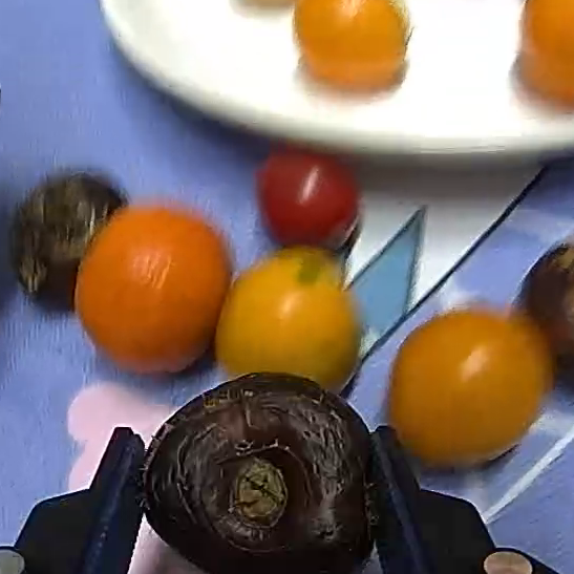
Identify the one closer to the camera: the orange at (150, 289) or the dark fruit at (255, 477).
The dark fruit is closer to the camera.

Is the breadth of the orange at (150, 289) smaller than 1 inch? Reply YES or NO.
NO

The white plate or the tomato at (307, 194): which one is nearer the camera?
The tomato sits closer.

